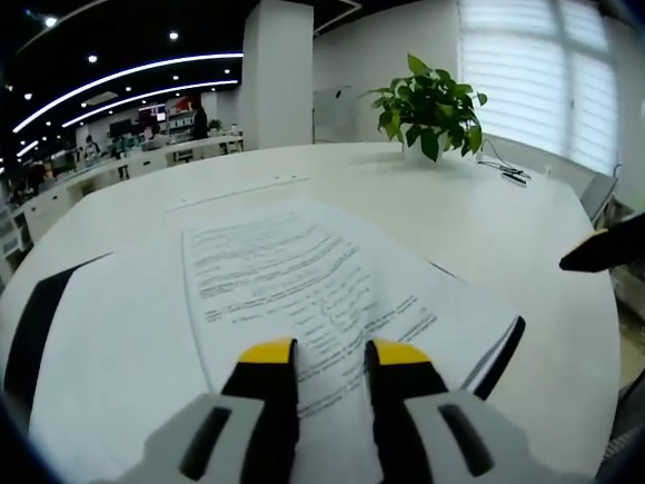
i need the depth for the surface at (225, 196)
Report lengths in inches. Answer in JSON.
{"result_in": 15.2}
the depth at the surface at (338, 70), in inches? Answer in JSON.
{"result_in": 112.4}
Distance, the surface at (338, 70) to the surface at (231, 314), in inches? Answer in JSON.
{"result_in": 149.5}
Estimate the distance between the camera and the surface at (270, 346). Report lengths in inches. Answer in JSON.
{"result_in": 3.7}
